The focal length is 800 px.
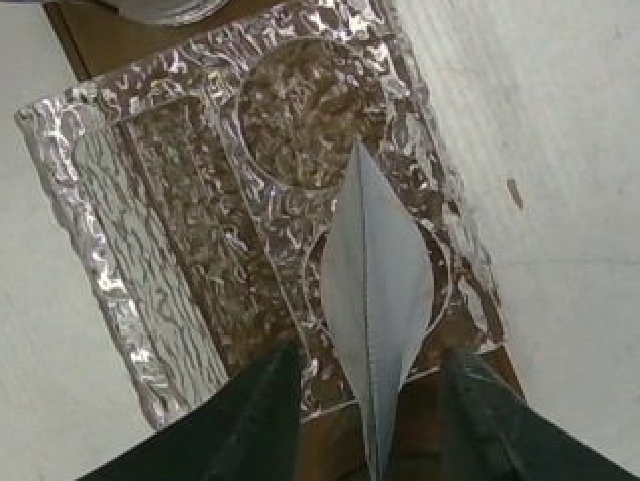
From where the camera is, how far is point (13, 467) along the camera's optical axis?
33.2 centimetres

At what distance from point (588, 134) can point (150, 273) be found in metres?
0.18

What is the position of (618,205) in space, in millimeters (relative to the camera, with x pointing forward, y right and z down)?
(298, 115, -14)

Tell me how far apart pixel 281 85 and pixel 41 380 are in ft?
0.62

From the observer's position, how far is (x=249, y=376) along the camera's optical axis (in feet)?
0.41

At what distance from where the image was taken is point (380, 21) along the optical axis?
0.20 metres

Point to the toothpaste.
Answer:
(374, 287)

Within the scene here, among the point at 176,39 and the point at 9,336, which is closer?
the point at 176,39

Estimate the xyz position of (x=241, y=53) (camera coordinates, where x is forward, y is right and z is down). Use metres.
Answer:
(0.198, -0.019, -0.046)

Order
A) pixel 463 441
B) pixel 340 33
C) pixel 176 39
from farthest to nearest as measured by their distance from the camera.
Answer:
pixel 176 39 > pixel 340 33 > pixel 463 441

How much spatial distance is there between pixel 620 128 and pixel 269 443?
9.19 inches

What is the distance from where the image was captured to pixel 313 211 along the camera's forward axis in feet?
0.67

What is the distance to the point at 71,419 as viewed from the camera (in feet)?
1.07

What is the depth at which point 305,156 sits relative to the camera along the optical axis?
0.20 m

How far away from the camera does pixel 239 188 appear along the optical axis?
0.675 feet

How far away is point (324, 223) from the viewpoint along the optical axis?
0.20 meters

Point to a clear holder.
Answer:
[172,186]

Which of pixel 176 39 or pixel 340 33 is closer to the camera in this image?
pixel 340 33

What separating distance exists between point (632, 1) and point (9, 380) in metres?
0.28
